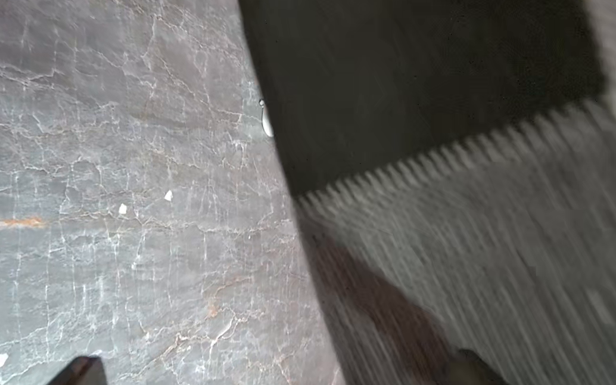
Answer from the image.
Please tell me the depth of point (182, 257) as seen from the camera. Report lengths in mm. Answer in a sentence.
In camera coordinates, point (182, 257) has a depth of 360mm.
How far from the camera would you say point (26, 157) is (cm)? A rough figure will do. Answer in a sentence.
Point (26, 157) sits 24cm from the camera.
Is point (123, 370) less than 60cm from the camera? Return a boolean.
True
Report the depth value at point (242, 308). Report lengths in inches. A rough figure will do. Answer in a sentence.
The estimated depth of point (242, 308) from the camera is 17in.
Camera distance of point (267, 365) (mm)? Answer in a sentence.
The camera is separated from point (267, 365) by 472mm.
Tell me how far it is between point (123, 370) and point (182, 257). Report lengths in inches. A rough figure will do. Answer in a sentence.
The distance from point (123, 370) to point (182, 257) is 4in.
